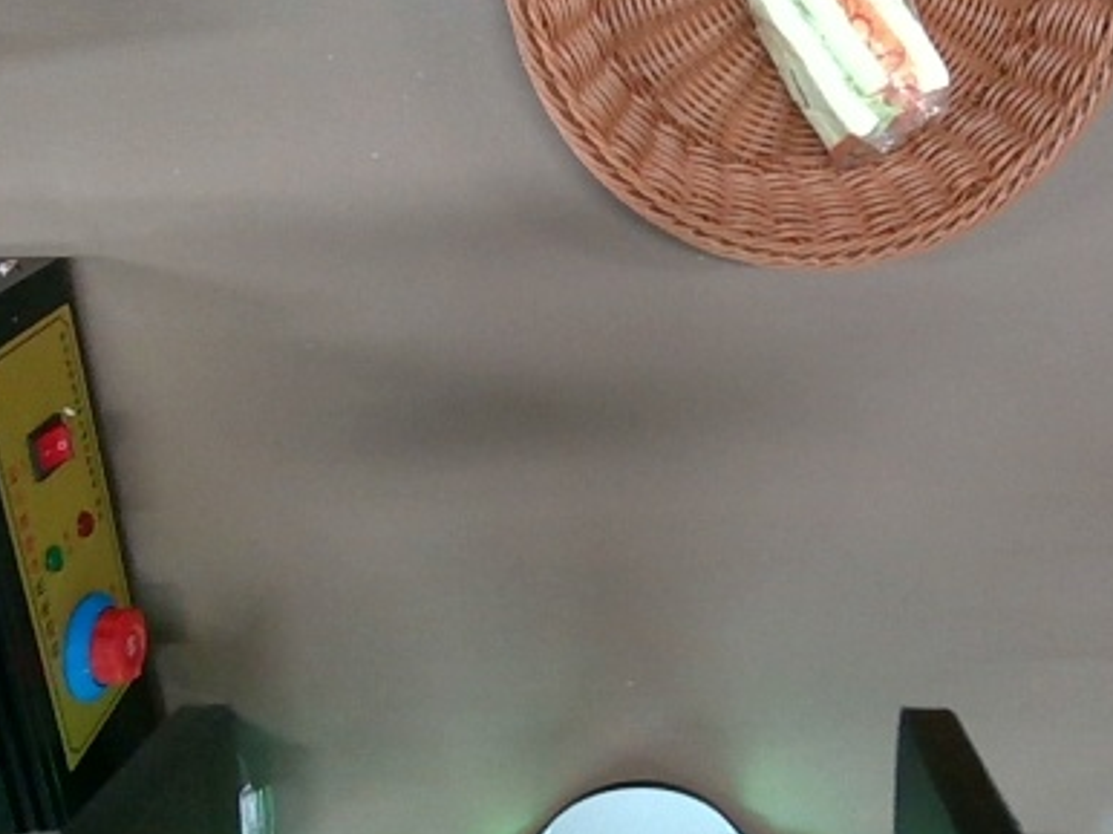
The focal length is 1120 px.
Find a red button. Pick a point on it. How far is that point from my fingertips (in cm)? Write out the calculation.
Where the fingertips would meet: at (576, 725), depth ~ 16.3 cm
Red button: at (116, 653), depth ~ 59.6 cm
Ahead = object depth - fingertip depth = 59.6 - 16.3 = 43.3 cm
Right of the fingertips ~ -27.9 cm
Down from the fingertips ~ 10.1 cm
Distance = sqrt(ahead**2 + right**2 + down**2) = sqrt(43.3**2 + (-27.9)**2 + 10.1**2) = 52.5 cm
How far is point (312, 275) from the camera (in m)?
0.60
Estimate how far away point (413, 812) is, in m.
0.74
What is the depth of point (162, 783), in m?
0.13
